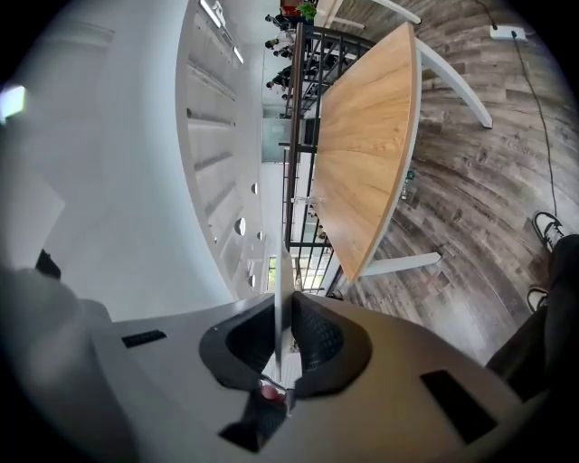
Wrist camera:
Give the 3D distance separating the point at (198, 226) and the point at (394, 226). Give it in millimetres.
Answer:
2179 mm
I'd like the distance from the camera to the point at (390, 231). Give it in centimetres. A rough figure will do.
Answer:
113 cm
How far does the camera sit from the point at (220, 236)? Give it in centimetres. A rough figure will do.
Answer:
423 cm
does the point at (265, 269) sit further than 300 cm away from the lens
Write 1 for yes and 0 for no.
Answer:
1
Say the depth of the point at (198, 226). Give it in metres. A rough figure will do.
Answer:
1.56 m
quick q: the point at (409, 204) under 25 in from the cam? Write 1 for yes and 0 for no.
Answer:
0
